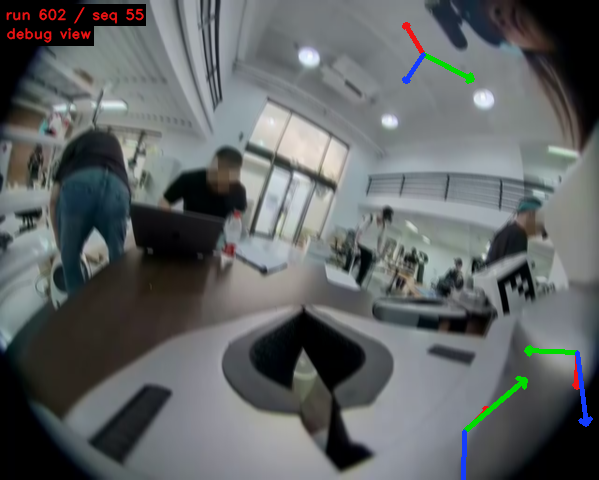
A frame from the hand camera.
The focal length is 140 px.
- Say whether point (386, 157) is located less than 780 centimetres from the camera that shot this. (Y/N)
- Y
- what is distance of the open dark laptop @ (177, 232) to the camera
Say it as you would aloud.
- thirty-seven centimetres
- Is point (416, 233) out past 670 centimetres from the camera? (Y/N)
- N
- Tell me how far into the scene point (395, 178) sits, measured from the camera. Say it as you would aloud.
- three hundred ninety-seven centimetres
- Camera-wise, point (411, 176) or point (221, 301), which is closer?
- point (221, 301)
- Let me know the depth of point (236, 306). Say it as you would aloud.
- thirty-five centimetres
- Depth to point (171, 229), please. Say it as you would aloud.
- thirty-five centimetres
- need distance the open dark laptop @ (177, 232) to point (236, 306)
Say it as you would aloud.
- thirty centimetres
